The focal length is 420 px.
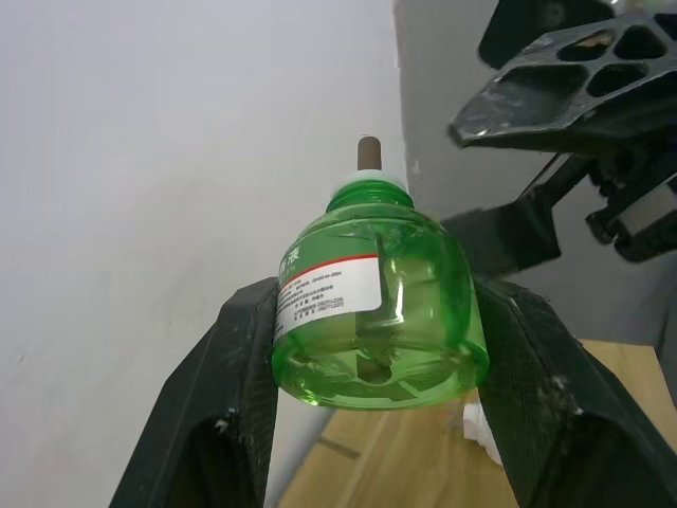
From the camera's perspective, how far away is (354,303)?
7.1 centimetres

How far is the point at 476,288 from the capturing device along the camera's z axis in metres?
0.084

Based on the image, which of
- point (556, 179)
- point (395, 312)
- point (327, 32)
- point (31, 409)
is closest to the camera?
point (395, 312)

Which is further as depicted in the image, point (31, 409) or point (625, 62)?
point (31, 409)

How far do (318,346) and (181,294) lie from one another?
0.743 ft

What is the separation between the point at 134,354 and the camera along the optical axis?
24.5 centimetres

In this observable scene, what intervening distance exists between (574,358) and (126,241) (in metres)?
0.239

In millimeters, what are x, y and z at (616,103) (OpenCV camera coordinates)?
(56, -30, 83)

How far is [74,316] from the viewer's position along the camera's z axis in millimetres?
215

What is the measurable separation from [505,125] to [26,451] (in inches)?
9.54

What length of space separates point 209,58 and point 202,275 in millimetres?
156

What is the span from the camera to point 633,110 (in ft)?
0.274

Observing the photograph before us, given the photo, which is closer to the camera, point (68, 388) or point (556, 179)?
point (556, 179)

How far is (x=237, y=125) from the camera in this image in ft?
1.065

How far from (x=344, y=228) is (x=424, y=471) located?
0.321m

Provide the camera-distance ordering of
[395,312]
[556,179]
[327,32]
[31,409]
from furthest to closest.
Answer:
[327,32]
[31,409]
[556,179]
[395,312]

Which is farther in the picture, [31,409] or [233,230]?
[233,230]

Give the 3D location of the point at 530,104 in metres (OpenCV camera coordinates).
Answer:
(0.038, -0.029, 0.082)

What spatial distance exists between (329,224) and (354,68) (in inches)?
18.82

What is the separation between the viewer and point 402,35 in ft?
1.938

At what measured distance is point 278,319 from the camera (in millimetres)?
79

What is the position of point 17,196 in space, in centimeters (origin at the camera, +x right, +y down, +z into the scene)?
(-14.9, -2.6, 19.2)

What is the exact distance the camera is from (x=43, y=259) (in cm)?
20.2
